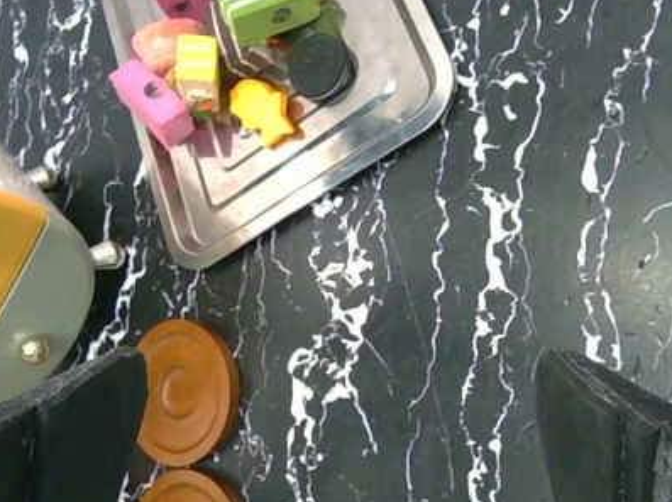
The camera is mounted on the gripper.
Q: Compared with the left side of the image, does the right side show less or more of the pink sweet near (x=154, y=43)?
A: less
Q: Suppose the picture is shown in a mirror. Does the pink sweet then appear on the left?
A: no
